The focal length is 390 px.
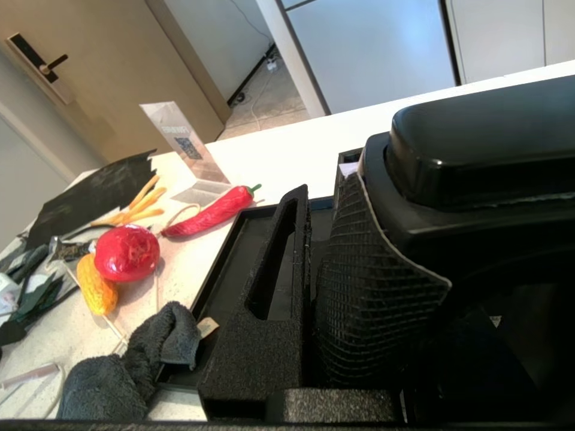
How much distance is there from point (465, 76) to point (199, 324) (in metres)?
1.73

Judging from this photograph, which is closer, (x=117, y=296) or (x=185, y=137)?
(x=117, y=296)

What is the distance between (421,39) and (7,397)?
1753 millimetres

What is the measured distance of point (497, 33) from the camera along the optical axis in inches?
59.83

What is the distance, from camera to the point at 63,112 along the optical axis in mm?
2145

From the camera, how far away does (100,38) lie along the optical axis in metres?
2.32

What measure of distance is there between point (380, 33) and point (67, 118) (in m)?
1.69

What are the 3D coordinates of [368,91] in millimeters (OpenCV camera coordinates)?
(402, -610, 1892)

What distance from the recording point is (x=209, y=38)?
3.32m

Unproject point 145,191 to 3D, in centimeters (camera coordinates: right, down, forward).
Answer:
(-27.2, -4.6, 76.1)

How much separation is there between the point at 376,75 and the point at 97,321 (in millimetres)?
1655

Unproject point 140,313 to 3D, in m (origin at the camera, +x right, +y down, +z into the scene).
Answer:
(-0.186, 0.126, 0.502)

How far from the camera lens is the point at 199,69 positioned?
9.894 ft

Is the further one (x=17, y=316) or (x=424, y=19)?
(x=424, y=19)

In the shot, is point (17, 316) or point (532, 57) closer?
point (17, 316)

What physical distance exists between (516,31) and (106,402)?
180.9 centimetres

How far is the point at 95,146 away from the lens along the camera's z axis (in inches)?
90.19

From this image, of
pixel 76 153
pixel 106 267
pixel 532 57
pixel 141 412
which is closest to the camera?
pixel 141 412

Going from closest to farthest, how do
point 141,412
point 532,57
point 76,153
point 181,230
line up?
point 141,412
point 181,230
point 532,57
point 76,153

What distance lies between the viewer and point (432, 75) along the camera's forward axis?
171.8 cm

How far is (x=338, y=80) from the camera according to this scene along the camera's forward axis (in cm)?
190.0

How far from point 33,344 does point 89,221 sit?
0.911 ft

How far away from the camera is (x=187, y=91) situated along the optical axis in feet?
9.48
